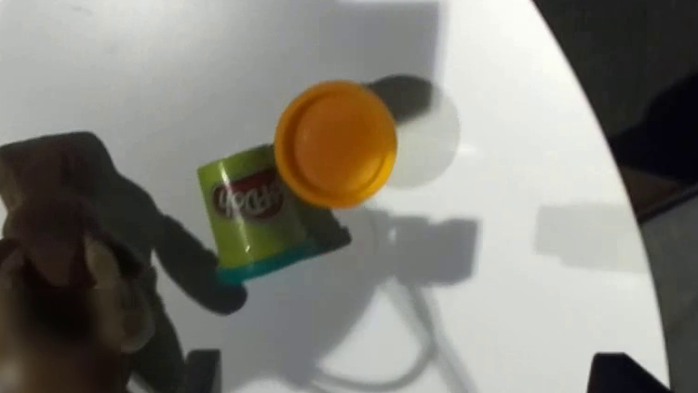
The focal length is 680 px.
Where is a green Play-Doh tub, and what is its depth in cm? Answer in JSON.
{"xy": [252, 212], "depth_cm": 31.3}
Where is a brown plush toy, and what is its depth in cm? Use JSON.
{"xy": [50, 212], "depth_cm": 32.8}
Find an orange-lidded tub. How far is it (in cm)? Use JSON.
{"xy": [334, 144], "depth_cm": 28.4}
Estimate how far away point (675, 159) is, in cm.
104.5
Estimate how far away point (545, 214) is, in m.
0.327
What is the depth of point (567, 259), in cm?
33.3
